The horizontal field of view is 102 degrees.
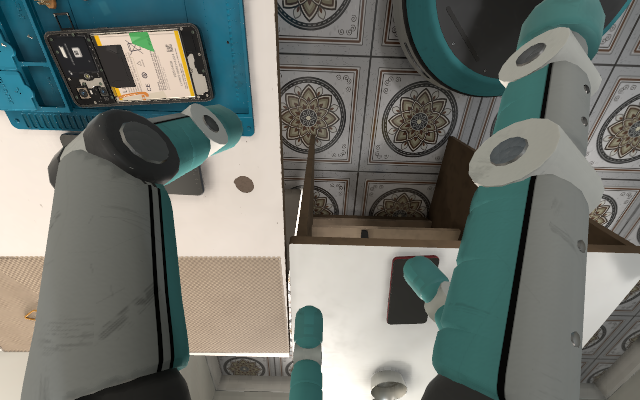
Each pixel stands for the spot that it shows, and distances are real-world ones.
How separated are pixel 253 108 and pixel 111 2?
165 millimetres

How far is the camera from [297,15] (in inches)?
34.93

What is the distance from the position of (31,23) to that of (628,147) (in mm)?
1792

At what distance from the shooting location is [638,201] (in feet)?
4.007

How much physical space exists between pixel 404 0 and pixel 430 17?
0.332 feet

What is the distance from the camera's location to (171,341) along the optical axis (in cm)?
4.1

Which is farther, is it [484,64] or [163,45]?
[484,64]

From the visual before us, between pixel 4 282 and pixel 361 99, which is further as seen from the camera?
pixel 361 99

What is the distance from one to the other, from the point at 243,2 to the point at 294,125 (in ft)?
2.642

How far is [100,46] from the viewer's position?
0.275 metres

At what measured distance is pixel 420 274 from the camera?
0.140 m

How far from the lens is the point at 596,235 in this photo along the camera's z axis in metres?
0.499

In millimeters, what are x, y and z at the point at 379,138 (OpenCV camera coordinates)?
(247, -255, 1086)

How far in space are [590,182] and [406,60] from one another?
1062 mm

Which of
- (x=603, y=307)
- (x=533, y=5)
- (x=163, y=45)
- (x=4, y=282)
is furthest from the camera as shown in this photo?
(x=533, y=5)

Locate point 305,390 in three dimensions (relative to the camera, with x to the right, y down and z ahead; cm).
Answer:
(-0.7, 9.8, 13.5)

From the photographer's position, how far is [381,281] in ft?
1.498

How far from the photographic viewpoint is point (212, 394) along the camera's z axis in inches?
70.91

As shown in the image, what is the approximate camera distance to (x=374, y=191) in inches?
47.39

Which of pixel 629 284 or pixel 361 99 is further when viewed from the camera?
pixel 361 99

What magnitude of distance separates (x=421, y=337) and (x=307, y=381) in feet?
1.577

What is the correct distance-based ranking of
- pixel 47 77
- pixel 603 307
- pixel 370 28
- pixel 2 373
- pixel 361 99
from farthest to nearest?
pixel 361 99 → pixel 370 28 → pixel 2 373 → pixel 603 307 → pixel 47 77

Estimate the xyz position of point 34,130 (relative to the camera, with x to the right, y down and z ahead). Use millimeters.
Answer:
(-357, -87, 328)
